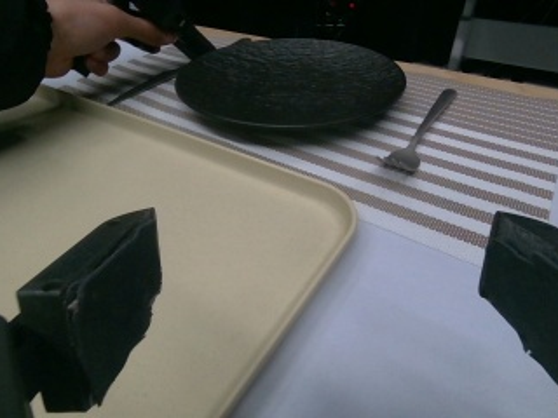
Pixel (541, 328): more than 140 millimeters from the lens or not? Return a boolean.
False
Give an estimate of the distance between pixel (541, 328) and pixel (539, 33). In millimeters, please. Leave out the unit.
1694
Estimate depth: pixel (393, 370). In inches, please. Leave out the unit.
6.2
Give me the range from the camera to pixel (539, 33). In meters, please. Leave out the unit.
1.353
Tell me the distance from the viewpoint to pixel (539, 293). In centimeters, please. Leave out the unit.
7.2
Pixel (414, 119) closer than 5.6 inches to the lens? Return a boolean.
False
